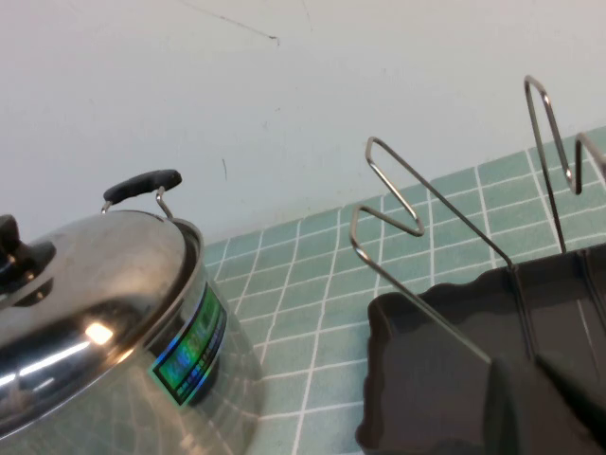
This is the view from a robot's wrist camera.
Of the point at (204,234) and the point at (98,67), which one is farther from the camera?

point at (204,234)

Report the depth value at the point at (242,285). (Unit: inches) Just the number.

24.1

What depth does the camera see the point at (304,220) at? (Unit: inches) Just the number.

26.6

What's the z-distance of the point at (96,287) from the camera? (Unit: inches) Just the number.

13.4

